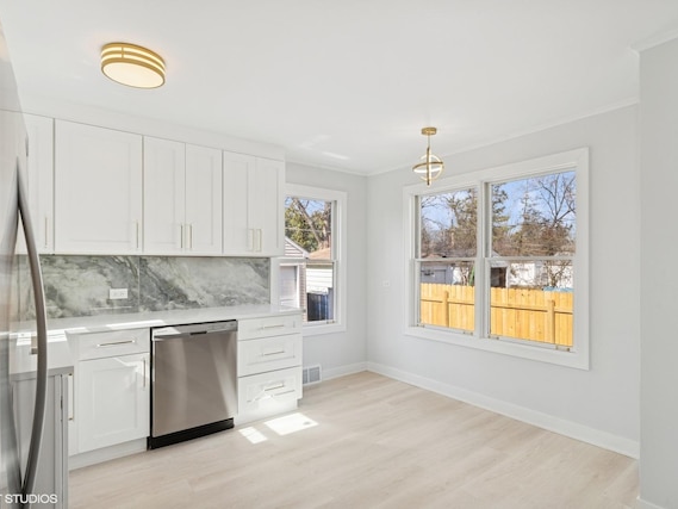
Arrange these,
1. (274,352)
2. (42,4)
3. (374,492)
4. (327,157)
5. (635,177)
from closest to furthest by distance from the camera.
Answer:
1. (42,4)
2. (374,492)
3. (635,177)
4. (274,352)
5. (327,157)

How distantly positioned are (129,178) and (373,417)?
289 cm

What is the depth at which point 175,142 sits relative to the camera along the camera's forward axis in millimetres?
3389

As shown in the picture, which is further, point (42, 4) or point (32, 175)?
point (32, 175)

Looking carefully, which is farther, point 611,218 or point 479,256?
point 479,256

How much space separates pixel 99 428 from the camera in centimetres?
273

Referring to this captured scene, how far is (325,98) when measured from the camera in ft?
9.37

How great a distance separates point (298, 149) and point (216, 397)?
8.20ft

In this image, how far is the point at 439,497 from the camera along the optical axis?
2.38 m

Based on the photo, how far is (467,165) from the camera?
4025mm

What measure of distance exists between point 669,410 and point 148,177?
3776mm

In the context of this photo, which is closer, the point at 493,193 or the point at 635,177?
the point at 635,177

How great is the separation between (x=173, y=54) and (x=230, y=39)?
0.38 metres

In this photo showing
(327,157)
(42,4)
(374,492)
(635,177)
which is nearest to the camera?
(42,4)

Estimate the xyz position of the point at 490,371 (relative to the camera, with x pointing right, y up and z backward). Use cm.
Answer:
(145, -112, -379)

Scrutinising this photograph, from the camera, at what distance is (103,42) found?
212 cm

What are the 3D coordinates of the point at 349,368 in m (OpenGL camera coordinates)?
(0.13, -1.44, -4.98)

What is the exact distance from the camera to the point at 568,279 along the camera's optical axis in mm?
3312

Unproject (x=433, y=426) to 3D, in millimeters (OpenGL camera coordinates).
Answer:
(806, -1468, -3393)

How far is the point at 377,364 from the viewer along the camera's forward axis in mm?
5049

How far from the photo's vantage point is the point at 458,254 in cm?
422

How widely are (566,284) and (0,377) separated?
11.9 feet

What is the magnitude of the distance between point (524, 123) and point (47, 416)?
3648 mm
